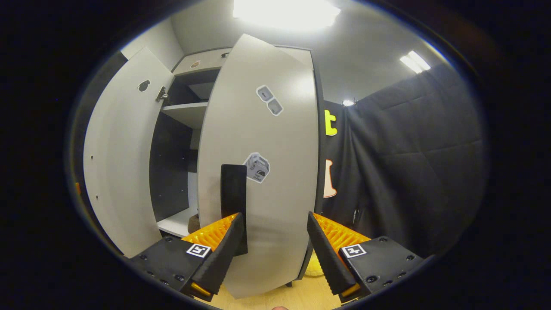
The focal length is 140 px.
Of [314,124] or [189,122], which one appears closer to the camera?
[314,124]

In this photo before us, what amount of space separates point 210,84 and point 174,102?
179mm

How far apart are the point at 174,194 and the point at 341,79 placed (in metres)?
1.460

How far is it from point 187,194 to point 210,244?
649 mm

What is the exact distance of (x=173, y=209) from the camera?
0.421 metres

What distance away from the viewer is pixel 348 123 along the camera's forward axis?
1061mm

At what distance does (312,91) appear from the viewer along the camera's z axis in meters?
0.316

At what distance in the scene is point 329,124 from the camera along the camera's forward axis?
1.035m

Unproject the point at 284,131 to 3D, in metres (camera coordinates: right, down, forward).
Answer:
(0.017, -0.063, 0.274)

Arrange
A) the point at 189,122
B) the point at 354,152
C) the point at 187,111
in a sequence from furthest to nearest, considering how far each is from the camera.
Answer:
the point at 354,152 > the point at 189,122 > the point at 187,111

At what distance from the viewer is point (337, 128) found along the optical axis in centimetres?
104.2

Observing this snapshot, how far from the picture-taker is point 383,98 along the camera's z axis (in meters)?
0.689

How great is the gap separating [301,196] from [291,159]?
94 millimetres

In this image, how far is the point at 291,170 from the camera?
0.902 feet

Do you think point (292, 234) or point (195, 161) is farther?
point (195, 161)

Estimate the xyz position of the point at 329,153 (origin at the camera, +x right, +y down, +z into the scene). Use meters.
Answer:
(0.394, -0.041, 0.971)

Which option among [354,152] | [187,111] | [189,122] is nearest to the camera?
[187,111]

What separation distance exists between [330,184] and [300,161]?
2.427 feet

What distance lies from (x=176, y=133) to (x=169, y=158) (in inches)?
4.96

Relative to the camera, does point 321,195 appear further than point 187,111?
No

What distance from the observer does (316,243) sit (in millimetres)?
100

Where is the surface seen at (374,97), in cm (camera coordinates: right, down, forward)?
(77.9, -54.4, 77.5)

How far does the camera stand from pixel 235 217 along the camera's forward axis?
5.21 inches
